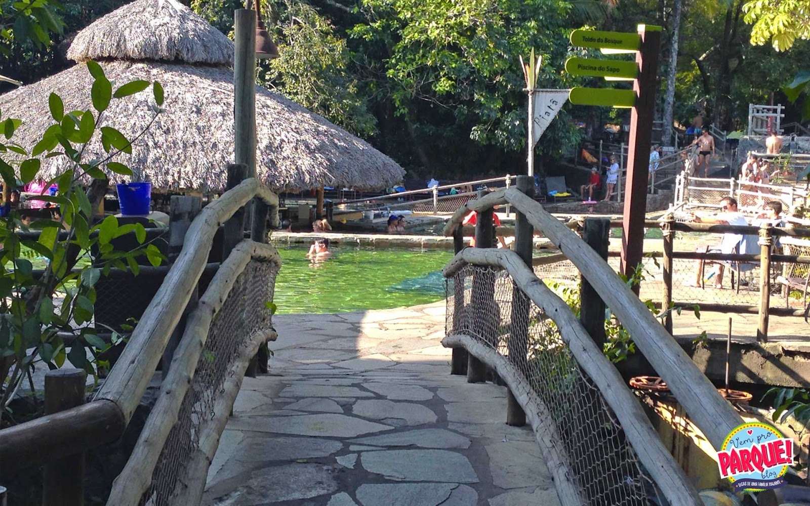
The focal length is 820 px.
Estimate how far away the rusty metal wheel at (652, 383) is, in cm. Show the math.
Opposite edges: (629, 384), (668, 387)
Physical size ≈ 25.3 cm
Size in the image = sqrt((668 - 629)^2 + (387 - 384)^2) = 39 px
Distance from the camera = focal length * physical size / size in the image = 820 * 25.3 / 39 = 531.9 cm
